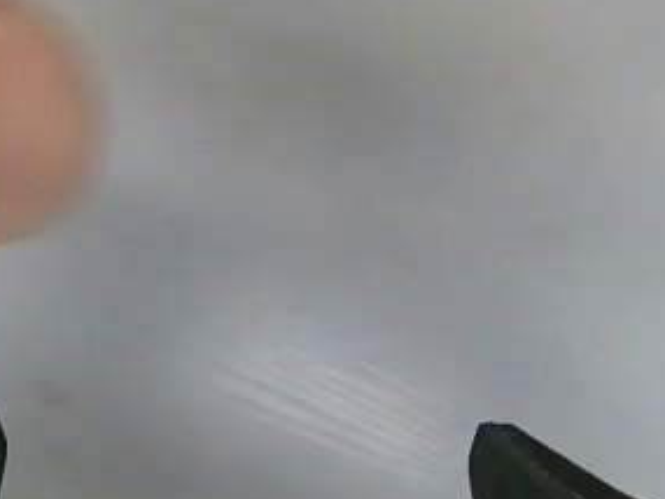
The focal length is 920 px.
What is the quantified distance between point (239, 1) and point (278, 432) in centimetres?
11.5

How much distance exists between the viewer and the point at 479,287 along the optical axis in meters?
0.248

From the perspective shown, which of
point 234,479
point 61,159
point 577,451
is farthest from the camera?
point 577,451

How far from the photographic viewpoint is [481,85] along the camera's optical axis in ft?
0.742

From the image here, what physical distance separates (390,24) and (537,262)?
0.076 metres

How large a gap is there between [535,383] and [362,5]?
0.388 ft

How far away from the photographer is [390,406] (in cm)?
25.7

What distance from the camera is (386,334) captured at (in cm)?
24.7

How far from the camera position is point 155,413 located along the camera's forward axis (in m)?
0.241

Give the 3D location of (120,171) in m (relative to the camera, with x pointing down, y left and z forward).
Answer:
(-0.018, 0.050, 0.214)

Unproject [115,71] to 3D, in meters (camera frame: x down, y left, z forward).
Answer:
(-0.039, 0.048, 0.204)

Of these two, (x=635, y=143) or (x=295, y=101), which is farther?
(x=635, y=143)

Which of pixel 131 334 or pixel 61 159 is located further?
pixel 131 334

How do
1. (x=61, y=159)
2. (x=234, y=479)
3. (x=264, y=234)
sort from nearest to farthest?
(x=61, y=159) → (x=264, y=234) → (x=234, y=479)

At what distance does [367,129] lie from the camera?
0.224m

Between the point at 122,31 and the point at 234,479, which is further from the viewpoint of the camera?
the point at 234,479

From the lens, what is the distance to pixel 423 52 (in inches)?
8.65

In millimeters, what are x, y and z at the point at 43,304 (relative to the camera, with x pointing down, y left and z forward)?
(14, 71, 222)

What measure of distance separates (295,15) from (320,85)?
0.017 m

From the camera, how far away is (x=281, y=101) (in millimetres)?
217

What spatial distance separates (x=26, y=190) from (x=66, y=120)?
1.8 centimetres

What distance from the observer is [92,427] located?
0.238 m
